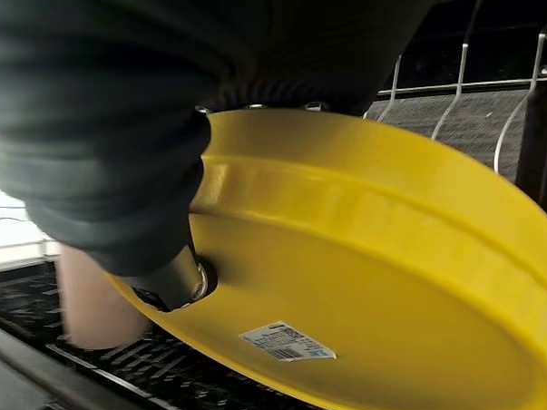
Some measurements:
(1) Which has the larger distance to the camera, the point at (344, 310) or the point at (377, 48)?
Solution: point at (344, 310)
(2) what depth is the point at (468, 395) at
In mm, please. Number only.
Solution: 142
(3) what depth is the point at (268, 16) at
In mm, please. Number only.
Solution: 63
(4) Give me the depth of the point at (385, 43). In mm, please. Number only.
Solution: 81
